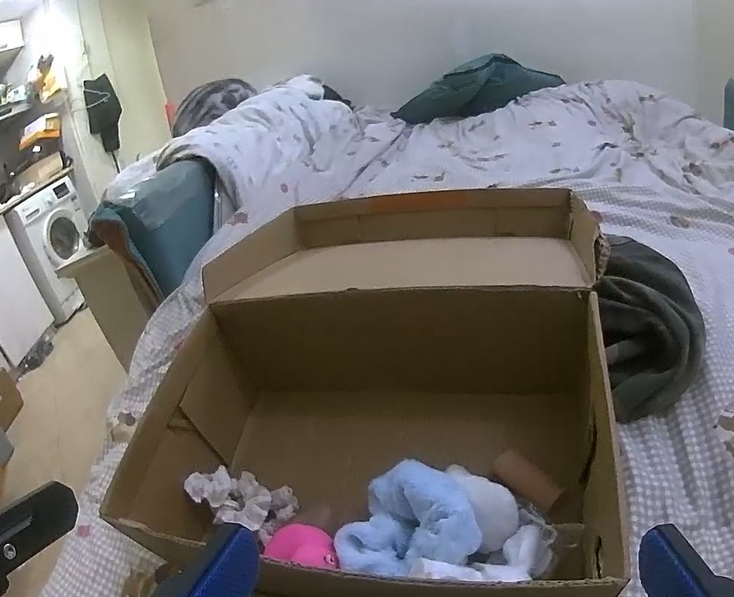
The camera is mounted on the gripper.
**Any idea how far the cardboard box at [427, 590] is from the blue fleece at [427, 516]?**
~7.0 cm

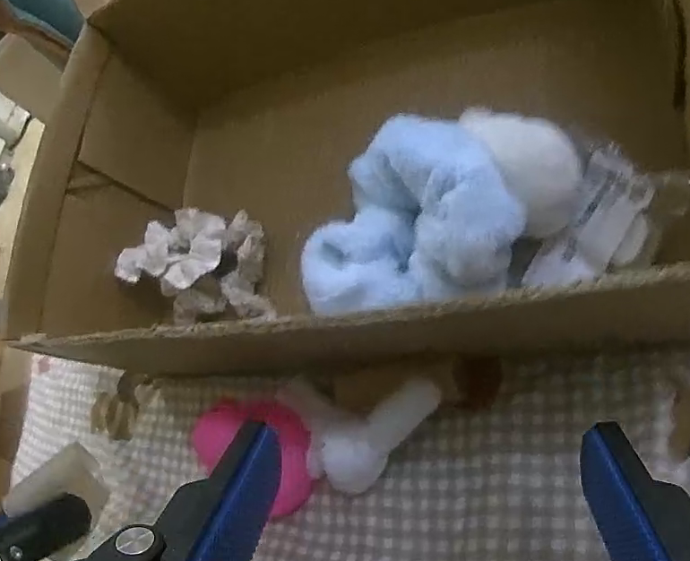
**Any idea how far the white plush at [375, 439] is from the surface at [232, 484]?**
~9.6 cm

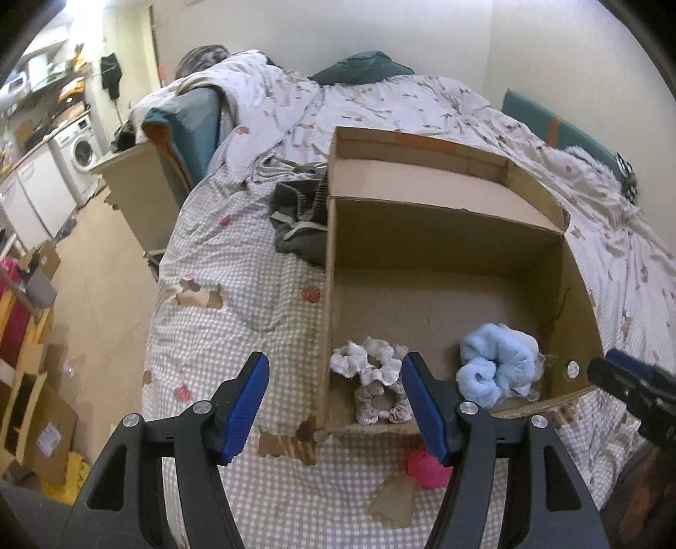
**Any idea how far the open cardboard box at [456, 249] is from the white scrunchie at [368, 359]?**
~15.5 cm

